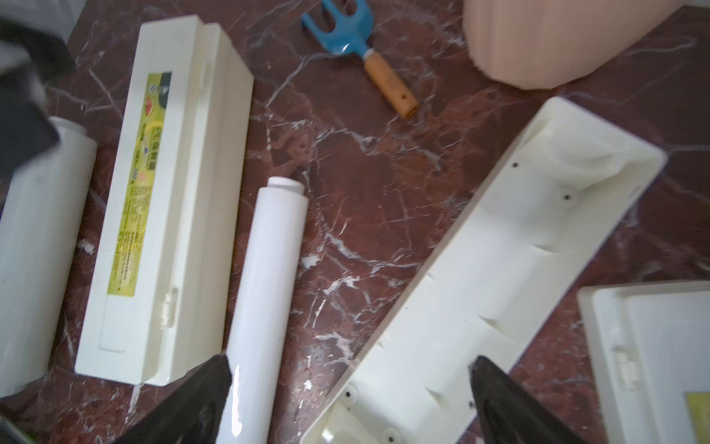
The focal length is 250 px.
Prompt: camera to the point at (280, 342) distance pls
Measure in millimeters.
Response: It's roughly 257 millimeters from the lens.

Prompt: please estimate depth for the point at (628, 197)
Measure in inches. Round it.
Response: The camera is 7 inches from the point at (628, 197).

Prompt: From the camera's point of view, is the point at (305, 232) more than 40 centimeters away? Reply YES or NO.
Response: NO.

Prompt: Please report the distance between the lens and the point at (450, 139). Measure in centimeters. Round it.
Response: The camera is 28 centimeters from the point at (450, 139).

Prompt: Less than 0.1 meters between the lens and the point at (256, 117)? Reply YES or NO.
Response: NO.

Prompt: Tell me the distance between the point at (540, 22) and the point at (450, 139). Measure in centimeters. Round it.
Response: The distance is about 11 centimeters.

